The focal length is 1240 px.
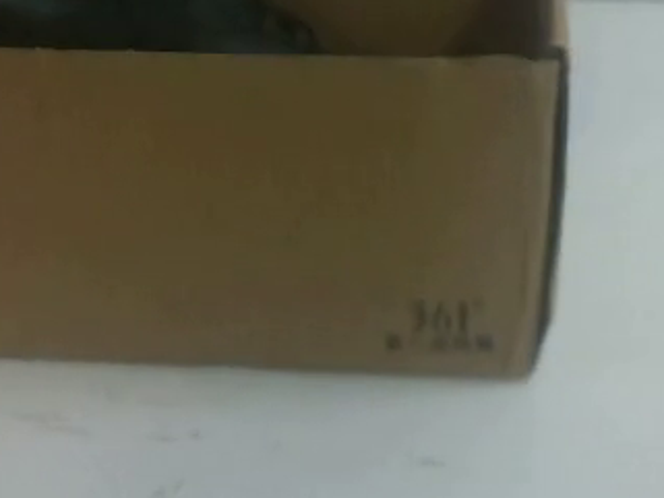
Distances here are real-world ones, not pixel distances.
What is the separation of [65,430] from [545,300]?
167 mm

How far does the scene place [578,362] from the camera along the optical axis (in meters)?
0.442

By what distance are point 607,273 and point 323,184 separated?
14.5cm

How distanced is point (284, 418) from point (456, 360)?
0.213ft

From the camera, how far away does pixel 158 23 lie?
0.523 metres

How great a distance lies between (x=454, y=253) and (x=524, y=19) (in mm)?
170

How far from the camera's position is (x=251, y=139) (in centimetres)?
39.9

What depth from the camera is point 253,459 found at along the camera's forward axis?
40.3cm

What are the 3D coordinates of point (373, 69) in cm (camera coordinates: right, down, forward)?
(1.3, -5.5, 38.0)

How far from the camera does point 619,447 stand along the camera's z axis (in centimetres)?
40.1

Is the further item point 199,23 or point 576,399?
point 199,23

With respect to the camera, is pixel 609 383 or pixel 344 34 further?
pixel 344 34

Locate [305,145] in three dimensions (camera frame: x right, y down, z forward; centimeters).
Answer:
(-0.9, -3.3, 39.8)

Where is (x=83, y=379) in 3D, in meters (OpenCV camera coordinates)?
(-0.088, 0.046, 0.446)

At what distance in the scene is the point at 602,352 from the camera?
0.448m

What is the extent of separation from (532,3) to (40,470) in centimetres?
28.2

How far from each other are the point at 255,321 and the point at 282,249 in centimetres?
3.3

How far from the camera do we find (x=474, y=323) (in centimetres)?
42.9

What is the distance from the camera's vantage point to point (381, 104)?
1.268ft

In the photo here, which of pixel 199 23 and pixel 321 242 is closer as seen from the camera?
pixel 321 242

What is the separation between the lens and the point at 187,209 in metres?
0.417
